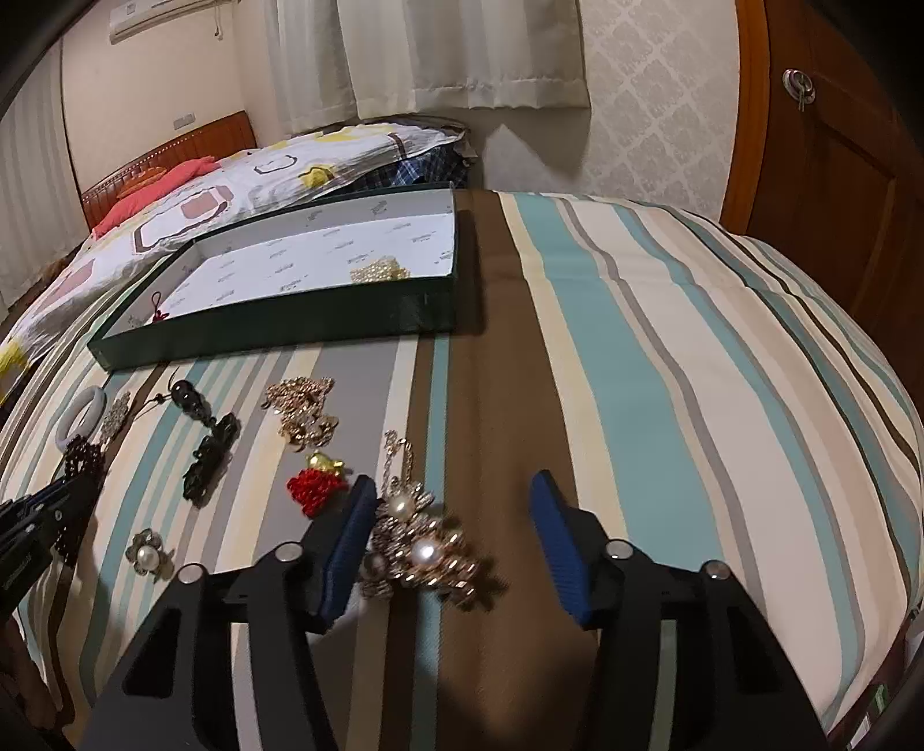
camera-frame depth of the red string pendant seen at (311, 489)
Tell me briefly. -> 120 mm from the camera.
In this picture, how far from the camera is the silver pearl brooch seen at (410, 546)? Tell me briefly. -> Maybe 101 mm.
